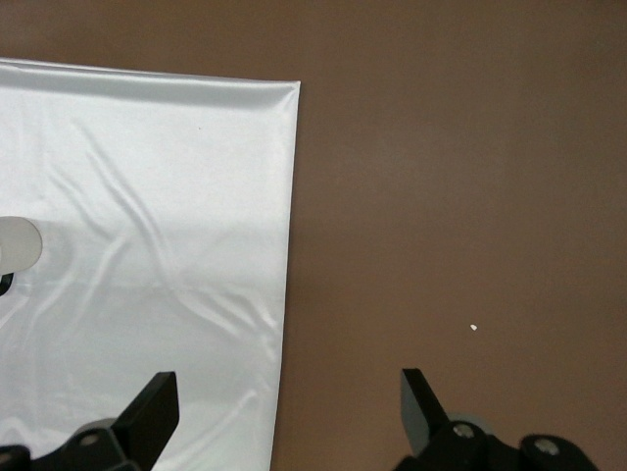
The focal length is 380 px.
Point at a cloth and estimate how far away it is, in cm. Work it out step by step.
Location: (147, 196)
Endpoints: (39, 261), (285, 278)
Span in the image = sqrt((285 - 39)^2 + (278 - 261)^2) = 247 px
Real span ≈ 40.1 cm
Distance from the camera = focal length * real span / span in the image = 380 * 40.1 / 247 = 61.7 cm
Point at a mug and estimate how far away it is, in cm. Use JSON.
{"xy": [18, 243], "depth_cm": 55.4}
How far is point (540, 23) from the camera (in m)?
0.54
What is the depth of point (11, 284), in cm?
60.7
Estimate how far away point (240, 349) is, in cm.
61.3
